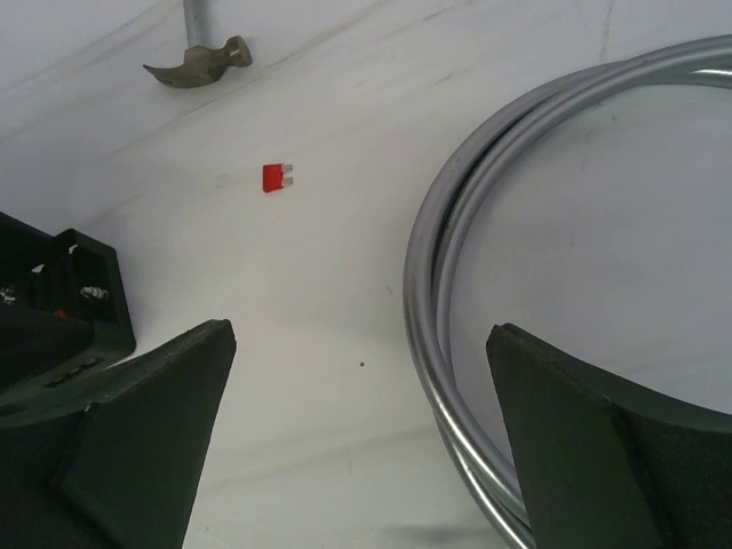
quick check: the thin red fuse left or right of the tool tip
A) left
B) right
A) left
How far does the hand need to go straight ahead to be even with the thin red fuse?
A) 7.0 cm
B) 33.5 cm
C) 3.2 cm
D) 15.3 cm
D) 15.3 cm
